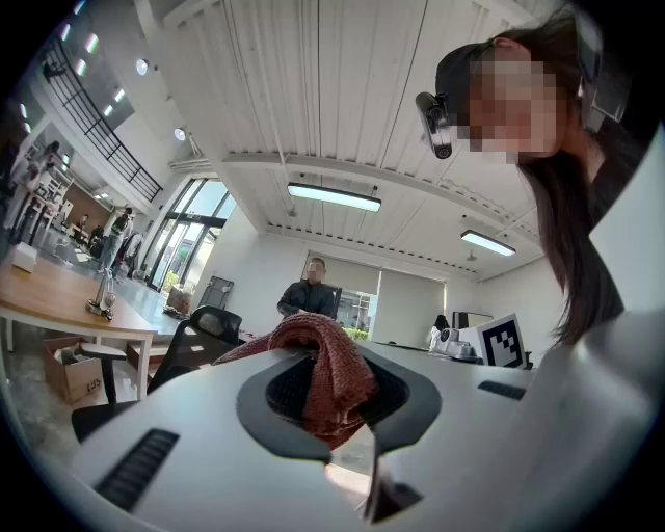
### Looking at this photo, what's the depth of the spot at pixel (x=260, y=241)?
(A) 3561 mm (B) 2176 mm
(A)

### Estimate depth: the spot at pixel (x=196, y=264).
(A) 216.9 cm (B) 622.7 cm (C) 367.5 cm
(C)

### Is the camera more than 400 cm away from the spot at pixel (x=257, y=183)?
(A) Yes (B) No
(B)

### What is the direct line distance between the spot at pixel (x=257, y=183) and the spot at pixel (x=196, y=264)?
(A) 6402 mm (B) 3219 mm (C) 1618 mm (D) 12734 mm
(B)

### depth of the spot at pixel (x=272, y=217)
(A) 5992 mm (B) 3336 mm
(B)

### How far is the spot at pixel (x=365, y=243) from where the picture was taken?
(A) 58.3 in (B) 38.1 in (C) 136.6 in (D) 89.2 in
(C)

